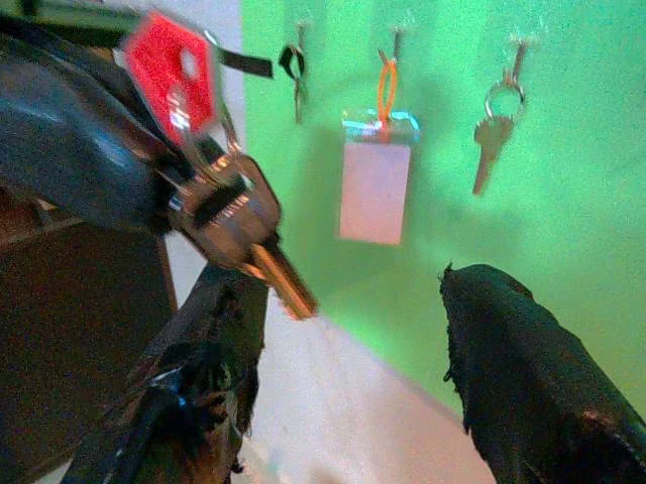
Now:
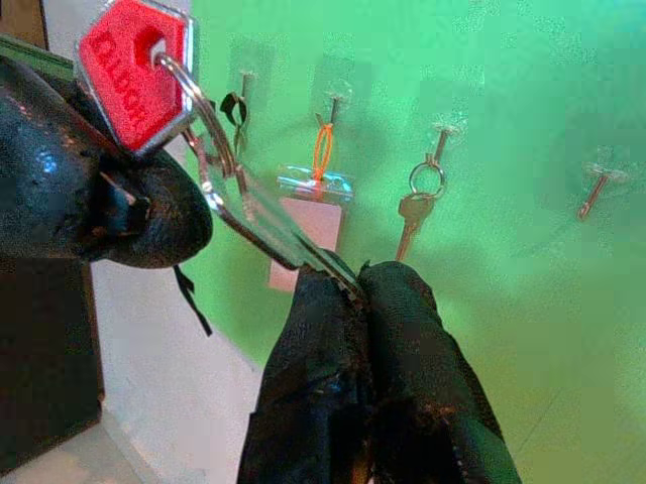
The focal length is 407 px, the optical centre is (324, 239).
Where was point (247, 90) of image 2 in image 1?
[304, 40]
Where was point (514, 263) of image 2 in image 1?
[609, 181]
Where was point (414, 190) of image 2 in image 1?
[490, 114]
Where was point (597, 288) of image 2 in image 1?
out of view
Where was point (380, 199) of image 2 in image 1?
[451, 131]
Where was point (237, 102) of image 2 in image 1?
[295, 54]
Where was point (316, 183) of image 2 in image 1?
[382, 124]
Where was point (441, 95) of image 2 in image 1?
[516, 4]
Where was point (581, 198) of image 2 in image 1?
out of view
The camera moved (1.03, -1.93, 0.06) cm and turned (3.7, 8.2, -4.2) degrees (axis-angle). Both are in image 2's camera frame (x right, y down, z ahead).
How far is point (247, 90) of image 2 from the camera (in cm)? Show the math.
Match in image 1: (304, 40)
Lens distortion: small
Corrected for the turn = (304, 40) rotated by (-3.7, -8.2, 4.2) degrees = (260, 66)
Disparity in y = 66 - 90 = -24 px
Pixels from centre = 66 - 239 = -173 px
Depth = (focal length * move down - pixels from centre * move ahead) / disparity = (407 * (-1.93) - (-173) * 0.06) / (-24) = (-785.51 - (-10.38)) / (-24) = -775.13 / (-24) = 32.3 cm
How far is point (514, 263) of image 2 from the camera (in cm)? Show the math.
Match in image 1: (609, 181)
Lens distortion: small
Corrected for the turn = (609, 181) rotated by (-3.7, -8.2, 4.2) degrees = (531, 228)
Disparity in y = 228 - 263 = -35 px
Pixels from centre = 228 - 239 = -11 px
Depth = (focal length * move down - pixels from centre * move ahead) / disparity = (407 * (-1.93) - (-11) * 0.06) / (-35) = (-785.51 - (-0.66)) / (-35) = -784.85 / (-35) = 22.4 cm
